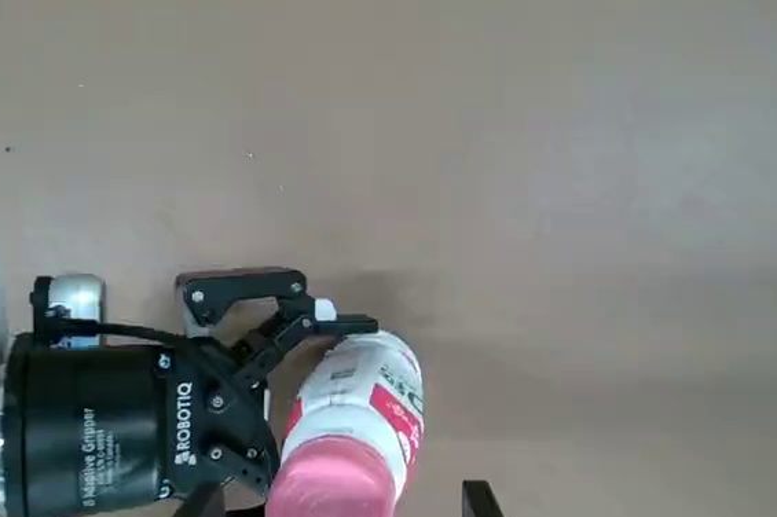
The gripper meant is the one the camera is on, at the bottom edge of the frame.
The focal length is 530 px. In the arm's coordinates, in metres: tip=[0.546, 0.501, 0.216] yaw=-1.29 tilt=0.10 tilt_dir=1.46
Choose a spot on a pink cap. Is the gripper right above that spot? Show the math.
Pink cap: pixel (329, 512)
Going straight down, the gripper lands at: (348, 491)
Offset right in the picture ≈ -0.005 m
Offset up in the picture ≈ -0.006 m
Picture right, in the arm's axes = (cos(yaw), sin(yaw)) = (cos(-1.29), sin(-1.29)) = (0.277, -0.961)
Picture up, in the arm's axes = (-sin(yaw), cos(yaw)) = (0.961, 0.277)
Move = offset right * picture right + offset up * picture up = -0.005 * (0.277, -0.961) + (-0.006) * (0.961, 0.277) = (-0.007, 0.003) m
Target = tip + move = (0.546, 0.501) + (-0.007, 0.003) = (0.539, 0.504) m
Distance to move = sqrt((-0.007)^2 + 0.003^2) = 0.008 m
Lined up (within 0.02 m)? 0.008 < 0.02, so yes
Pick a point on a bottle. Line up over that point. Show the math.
Bottle: pixel (354, 433)
Going straight down, the gripper lands at: (348, 491)
Offset right in the picture ≈ -0.001 m
Offset up in the picture ≈ 0.011 m
Picture right, in the arm's axes = (cos(yaw), sin(yaw)) = (cos(-1.29), sin(-1.29)) = (0.277, -0.961)
Picture up, in the arm's axes = (-sin(yaw), cos(yaw)) = (0.961, 0.277)
Move = offset right * picture right + offset up * picture up = -0.001 * (0.277, -0.961) + 0.011 * (0.961, 0.277) = (0.010, 0.004) m
Target = tip + move = (0.546, 0.501) + (0.010, 0.004) = (0.556, 0.505) m
Distance to move = sqrt(0.010^2 + 0.004^2) = 0.011 m
Lined up to begin with (within 0.02 m)? 0.011 < 0.02, so yes
